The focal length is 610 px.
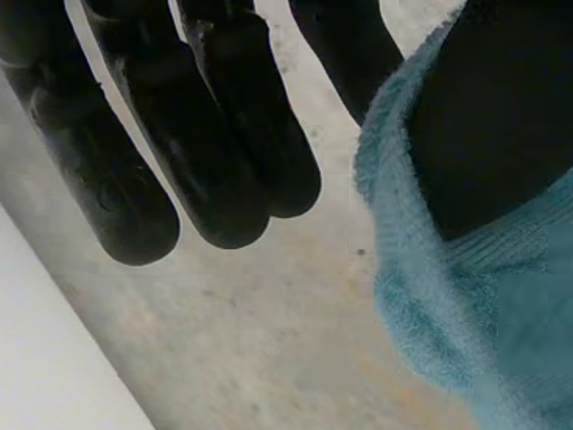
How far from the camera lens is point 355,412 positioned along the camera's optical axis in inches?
22.36

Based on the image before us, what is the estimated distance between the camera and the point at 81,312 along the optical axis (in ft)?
2.445

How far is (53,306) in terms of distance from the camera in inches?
28.32

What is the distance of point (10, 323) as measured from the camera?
0.602m

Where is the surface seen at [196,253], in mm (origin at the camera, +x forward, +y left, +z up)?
(703, 102, -45)

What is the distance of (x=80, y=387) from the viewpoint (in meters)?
0.604

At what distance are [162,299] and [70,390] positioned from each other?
15.4 cm

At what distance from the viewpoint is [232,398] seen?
0.626 m

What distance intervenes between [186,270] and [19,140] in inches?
14.85

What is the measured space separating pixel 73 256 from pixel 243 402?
1.029 feet

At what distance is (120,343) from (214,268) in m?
0.145

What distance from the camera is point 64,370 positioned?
0.610 meters

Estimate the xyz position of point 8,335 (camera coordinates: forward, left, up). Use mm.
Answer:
(580, 265, -116)

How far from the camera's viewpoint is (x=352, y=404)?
22.50 inches

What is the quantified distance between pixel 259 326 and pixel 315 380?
0.086m

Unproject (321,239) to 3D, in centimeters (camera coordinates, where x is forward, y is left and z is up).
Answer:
(64.2, -3.7, -2.6)

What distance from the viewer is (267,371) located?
61.8 cm
